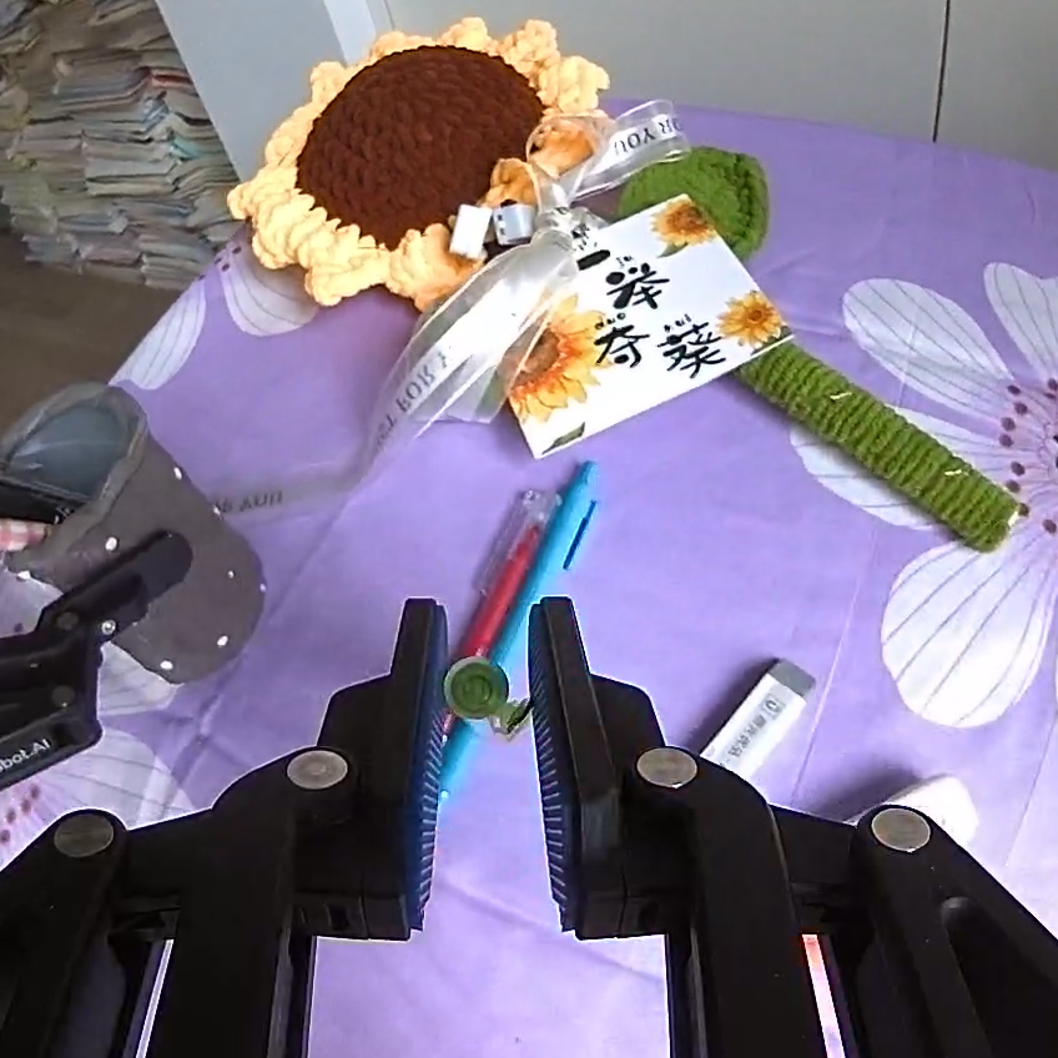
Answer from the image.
Q1. Can I get the width of the sunflower card in centimetres?
A1. About 10.0 cm

Q2. distance the blue pen seen at <569, 523> and the sunflower card seen at <660, 315>
Report lengths in centimetres.
A2. About 9.1 cm

Q3. what depth is the blue pen at
Report lengths in centimetres.
A3. About 27.3 cm

